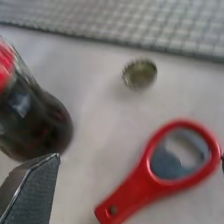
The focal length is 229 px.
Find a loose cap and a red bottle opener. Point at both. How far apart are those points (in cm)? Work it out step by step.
Loose cap: pixel (138, 72), depth ≈ 18.9 cm
Red bottle opener: pixel (160, 171), depth ≈ 15.0 cm
Gap in the image plane ≈ 7.7 cm
Depth gap = 18.9 − 15.0 = 3.9 cm
Straight-line distance = √(gap in the image plane² + depth gap²) = √(7.7² + 3.9²) = 8.6 cm
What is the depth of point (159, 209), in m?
0.140
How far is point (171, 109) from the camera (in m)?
0.168
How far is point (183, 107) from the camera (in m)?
0.167
